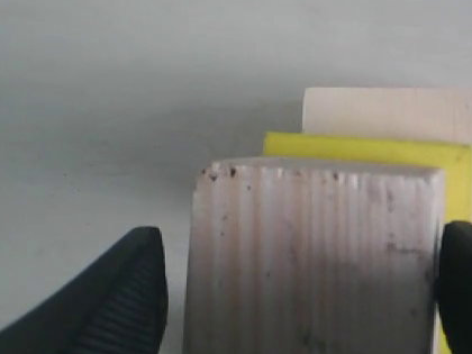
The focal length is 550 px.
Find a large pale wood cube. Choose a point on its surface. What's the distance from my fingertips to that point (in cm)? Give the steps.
Where the fingertips would meet: pixel (301, 266), depth ≈ 12.0 cm
Large pale wood cube: pixel (310, 306), depth ≈ 10.2 cm
Forward = object depth − fingertip depth = 10.2 − 12.0 = -1.8 cm
Right of the fingertips ≈ 0.1 cm
Down from the fingertips ≈ 0.2 cm
Straight-line distance = √(forward² + right² + down²) = √((-1.8)² + 0.1² + 0.2²) = 1.8 cm
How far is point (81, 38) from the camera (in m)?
0.37
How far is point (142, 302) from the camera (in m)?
0.10
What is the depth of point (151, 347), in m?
0.10
